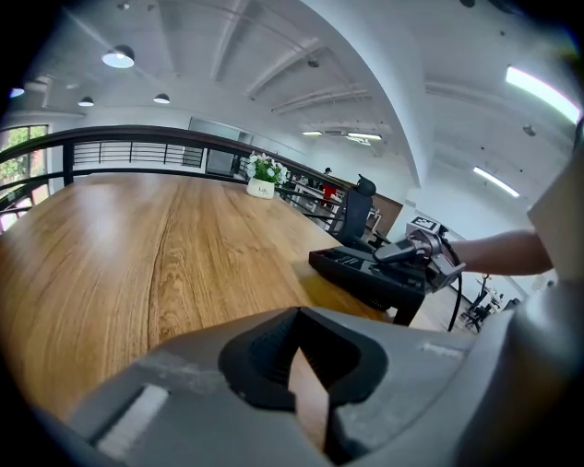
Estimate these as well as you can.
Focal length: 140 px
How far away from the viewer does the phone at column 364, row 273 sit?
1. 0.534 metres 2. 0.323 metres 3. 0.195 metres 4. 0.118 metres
3

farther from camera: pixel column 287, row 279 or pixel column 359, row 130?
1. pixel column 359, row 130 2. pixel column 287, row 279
1

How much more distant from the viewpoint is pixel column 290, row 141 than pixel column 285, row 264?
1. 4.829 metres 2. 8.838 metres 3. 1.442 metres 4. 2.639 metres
1

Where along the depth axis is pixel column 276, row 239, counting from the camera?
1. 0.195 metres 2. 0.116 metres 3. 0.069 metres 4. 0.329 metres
4

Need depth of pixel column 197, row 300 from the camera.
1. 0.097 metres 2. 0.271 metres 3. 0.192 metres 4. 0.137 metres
4

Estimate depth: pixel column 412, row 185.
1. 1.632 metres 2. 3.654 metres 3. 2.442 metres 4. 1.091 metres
2

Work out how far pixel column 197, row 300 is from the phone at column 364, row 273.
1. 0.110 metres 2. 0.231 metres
2

